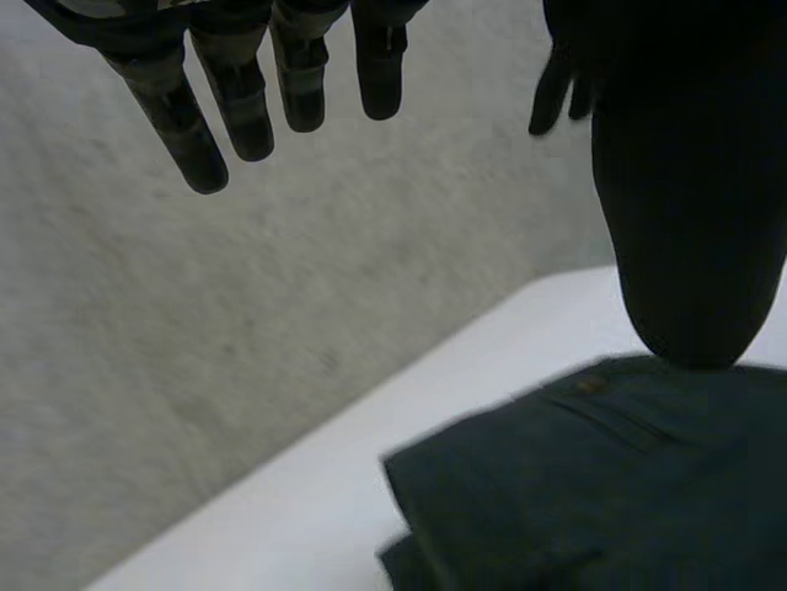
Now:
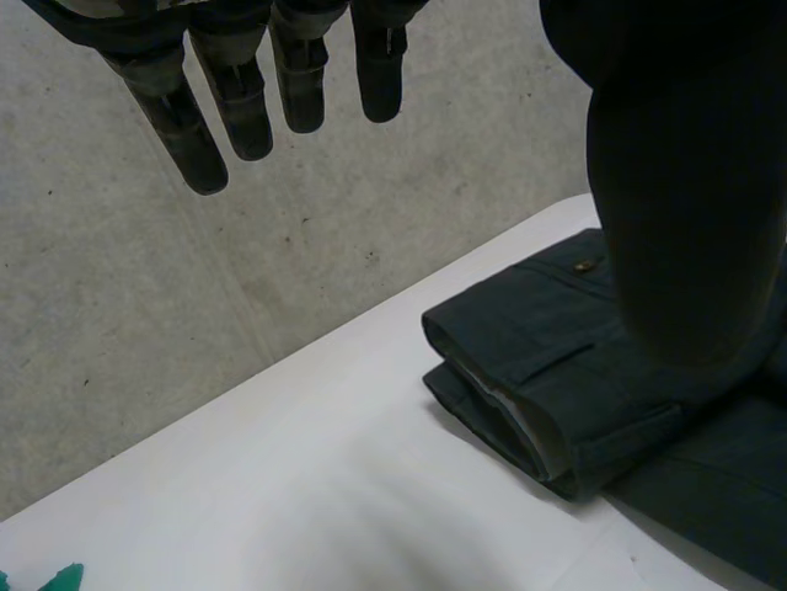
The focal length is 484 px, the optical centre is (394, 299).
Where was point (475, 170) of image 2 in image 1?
[440, 256]
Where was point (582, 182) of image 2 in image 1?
[554, 261]
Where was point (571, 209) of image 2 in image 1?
[547, 293]
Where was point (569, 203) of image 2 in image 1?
[544, 285]
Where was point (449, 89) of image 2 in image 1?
[407, 173]
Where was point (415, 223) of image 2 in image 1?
[377, 318]
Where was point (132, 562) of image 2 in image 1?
out of view
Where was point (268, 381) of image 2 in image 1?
[202, 528]
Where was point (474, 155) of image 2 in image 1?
[438, 240]
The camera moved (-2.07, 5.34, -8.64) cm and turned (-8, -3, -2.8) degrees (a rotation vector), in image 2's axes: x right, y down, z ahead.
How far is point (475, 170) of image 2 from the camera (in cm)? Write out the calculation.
In image 1: (440, 256)
Lens distortion: small
With the camera's turn undone = (440, 256) rotated by (8, 3, 2.8) degrees = (471, 189)
Disparity in y = 189 − 170 = 19 px
Pixels from centre = 189 − 299 = -110 px
Depth = (focal length × move down − pixels from centre × move ahead) ÷ disparity = (484 × 5.34 − (-110) × (-8.64)) ÷ 19 = (2584.56 − 950.4) ÷ 19 = 1634.16 ÷ 19 = 86.0 cm
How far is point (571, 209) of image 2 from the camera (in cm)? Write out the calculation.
In image 1: (547, 293)
Lens distortion: small
With the camera's turn undone = (547, 293) rotated by (8, 3, 2.8) degrees = (579, 233)
Disparity in y = 233 − 209 = 24 px
Pixels from centre = 233 − 299 = -66 px
Depth = (focal length × move down − pixels from centre × move ahead) ÷ disparity = (484 × 5.34 − (-66) × (-8.64)) ÷ 24 = (2584.56 − 570.24) ÷ 24 = 2014.32 ÷ 24 = 83.9 cm
